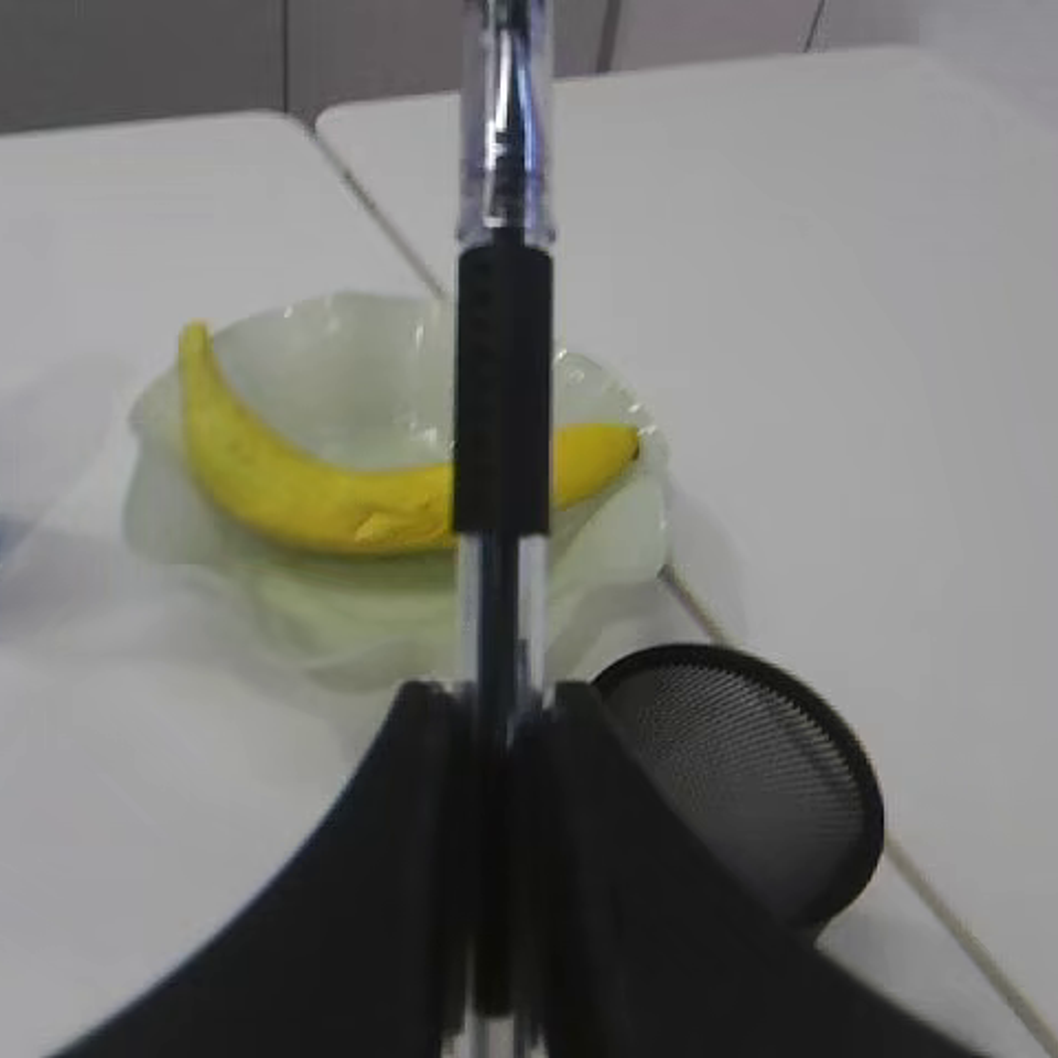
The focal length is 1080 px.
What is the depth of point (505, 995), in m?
0.105
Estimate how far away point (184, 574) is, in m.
0.450
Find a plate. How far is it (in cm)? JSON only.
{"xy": [611, 552], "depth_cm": 43.7}
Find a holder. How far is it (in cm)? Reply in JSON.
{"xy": [750, 774], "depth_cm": 33.2}
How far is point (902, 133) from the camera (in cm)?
87.8
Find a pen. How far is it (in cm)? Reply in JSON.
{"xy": [505, 329], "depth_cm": 10.9}
